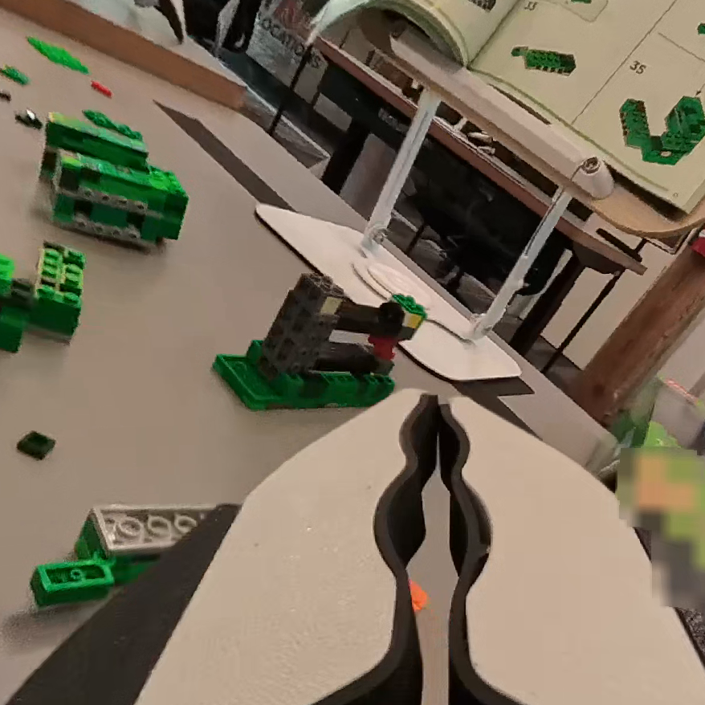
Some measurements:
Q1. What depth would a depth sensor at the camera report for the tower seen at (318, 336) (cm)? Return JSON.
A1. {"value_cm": 30.0}

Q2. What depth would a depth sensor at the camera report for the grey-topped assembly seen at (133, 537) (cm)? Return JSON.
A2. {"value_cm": 17.9}

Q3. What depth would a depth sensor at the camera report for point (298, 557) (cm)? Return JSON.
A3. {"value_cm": 8.4}

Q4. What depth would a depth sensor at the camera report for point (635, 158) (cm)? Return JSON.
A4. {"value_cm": 42.2}

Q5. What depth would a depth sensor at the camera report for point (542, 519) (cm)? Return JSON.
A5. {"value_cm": 8.7}

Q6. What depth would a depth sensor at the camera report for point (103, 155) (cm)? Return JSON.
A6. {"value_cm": 39.4}

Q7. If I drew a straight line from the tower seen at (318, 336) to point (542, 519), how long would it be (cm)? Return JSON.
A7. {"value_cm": 21.9}

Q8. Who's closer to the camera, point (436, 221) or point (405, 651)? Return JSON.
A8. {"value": "point (405, 651)"}

